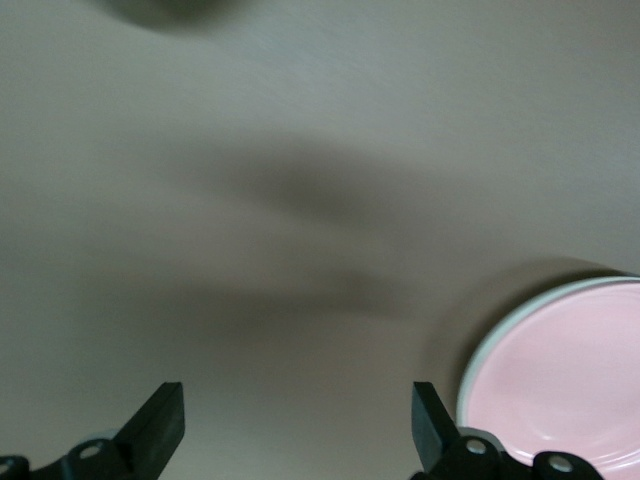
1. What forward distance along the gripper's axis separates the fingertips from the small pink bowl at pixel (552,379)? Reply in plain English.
Around 5.0 inches to go.
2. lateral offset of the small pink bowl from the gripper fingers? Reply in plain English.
About 7.4 inches to the right, I think.
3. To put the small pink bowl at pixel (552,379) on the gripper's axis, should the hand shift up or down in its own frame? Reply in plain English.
It's down in the gripper's frame.
